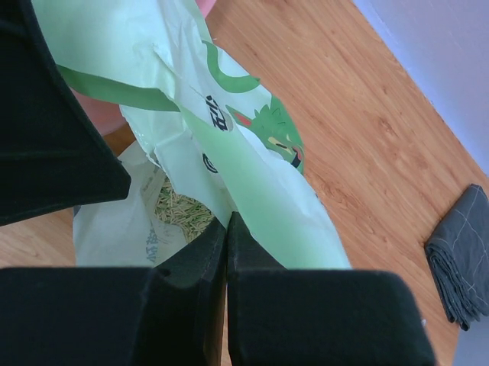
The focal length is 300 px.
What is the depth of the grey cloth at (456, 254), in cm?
57.8
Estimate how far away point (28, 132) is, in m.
0.10
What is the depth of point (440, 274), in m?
0.54
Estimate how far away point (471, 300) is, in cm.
55.7
